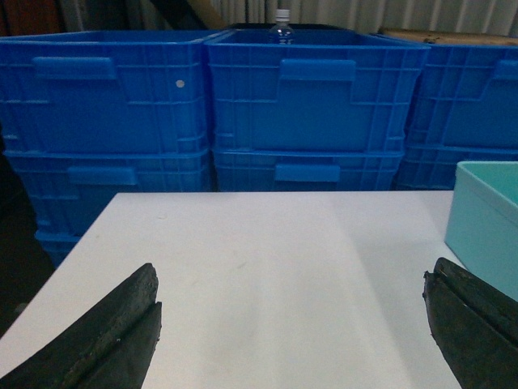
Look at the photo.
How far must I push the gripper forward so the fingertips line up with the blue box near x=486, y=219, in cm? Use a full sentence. The forward offset of the blue box near x=486, y=219 from the gripper's fingertips along the gripper's axis is 20 centimeters.
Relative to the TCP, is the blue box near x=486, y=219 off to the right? yep
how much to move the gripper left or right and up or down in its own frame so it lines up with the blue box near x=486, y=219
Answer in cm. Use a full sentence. To line the gripper up with the blue box near x=486, y=219 in its own frame, it should move 21 centimeters right and 11 centimeters down.
